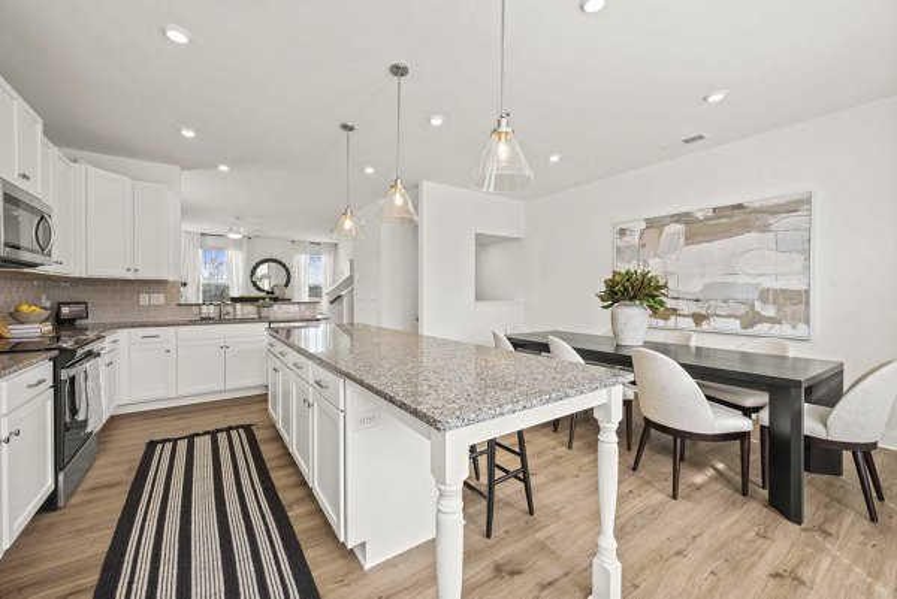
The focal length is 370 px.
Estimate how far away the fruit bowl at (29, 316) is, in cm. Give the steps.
Endpoints: (9, 316), (50, 315)
Actual span ≈ 29.7 cm
Span in pixels = √((50 − 9)² + (316 − 315)²) = 41 px
Depth = focal length × actual span ÷ span in pixels = 370 × 29.7 ÷ 41 = 268.0 cm
